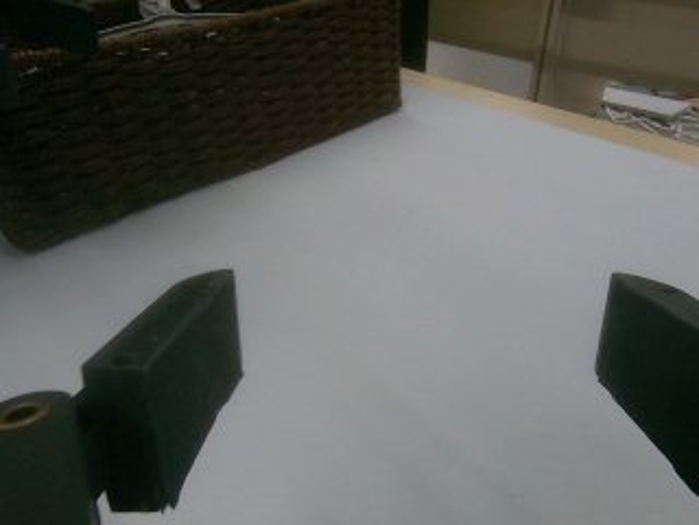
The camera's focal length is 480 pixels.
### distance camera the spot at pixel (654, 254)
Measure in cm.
29.4

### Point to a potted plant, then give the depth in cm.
potted plant not found

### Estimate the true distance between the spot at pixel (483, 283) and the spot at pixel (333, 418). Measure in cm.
12.6

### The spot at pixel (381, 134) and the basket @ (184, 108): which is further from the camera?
spot at pixel (381, 134)

